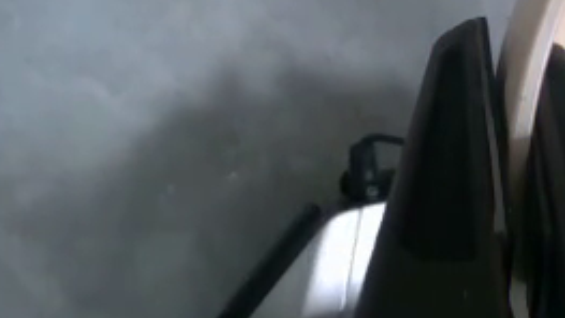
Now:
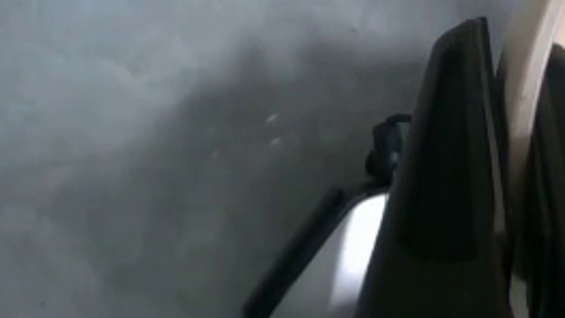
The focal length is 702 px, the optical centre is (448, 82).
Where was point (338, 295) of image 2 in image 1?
[312, 308]
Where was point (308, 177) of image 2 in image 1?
[279, 201]
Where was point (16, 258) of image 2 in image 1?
out of view
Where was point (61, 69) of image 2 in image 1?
[39, 86]
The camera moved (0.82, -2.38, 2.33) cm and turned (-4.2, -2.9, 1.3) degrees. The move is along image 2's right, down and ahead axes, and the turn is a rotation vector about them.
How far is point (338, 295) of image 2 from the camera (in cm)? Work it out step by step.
Same point in image 1: (312, 308)
Lens distortion: small
With the camera's turn undone = (312, 308) rotated by (4.2, 2.9, -1.3) degrees = (355, 253)
Disparity in y = 253 - 295 = -42 px
Pixels from centre = 253 - 82 = 171 px
Depth = (focal length × move down - pixels from centre × move ahead) / disparity = (702 × (-2.38) - 171 × 2.33) / (-42) = (-1670.76 - 398.43) / (-42) = -2069.19 / (-42) = 49.3 cm
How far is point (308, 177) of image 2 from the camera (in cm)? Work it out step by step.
Same point in image 1: (279, 201)
Lens distortion: small
With the camera's turn undone = (279, 201) rotated by (4.2, 2.9, -1.3) degrees = (320, 151)
Disparity in y = 151 - 177 = -26 px
Pixels from centre = 151 - 82 = 69 px
Depth = (focal length × move down - pixels from centre × move ahead) / disparity = (702 × (-2.38) - 69 × 2.33) / (-26) = (-1670.76 - 160.77) / (-26) = -1831.53 / (-26) = 70.4 cm
